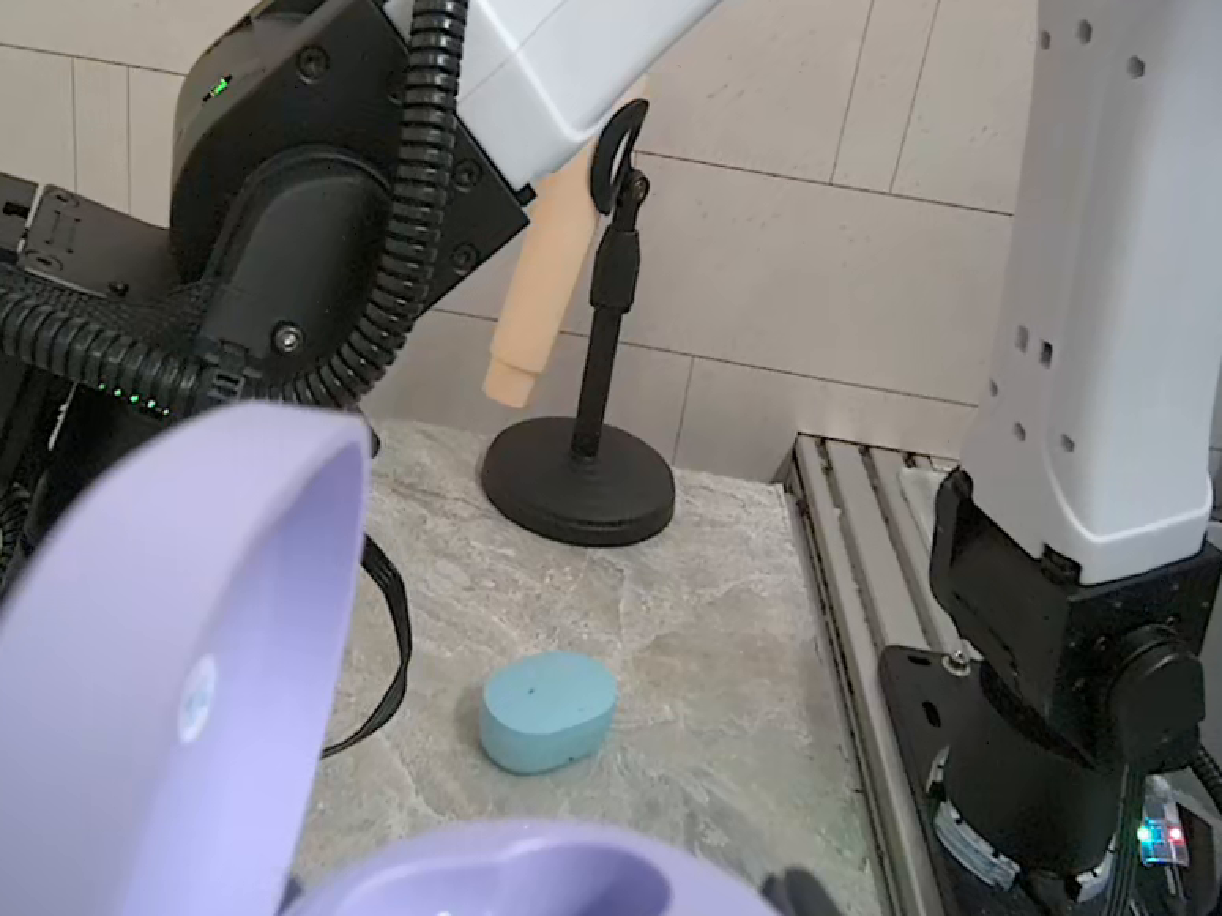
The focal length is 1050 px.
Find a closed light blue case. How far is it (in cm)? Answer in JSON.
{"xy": [549, 708], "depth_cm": 43.5}
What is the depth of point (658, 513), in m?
0.598
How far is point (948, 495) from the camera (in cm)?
38.9
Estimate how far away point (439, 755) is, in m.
0.437
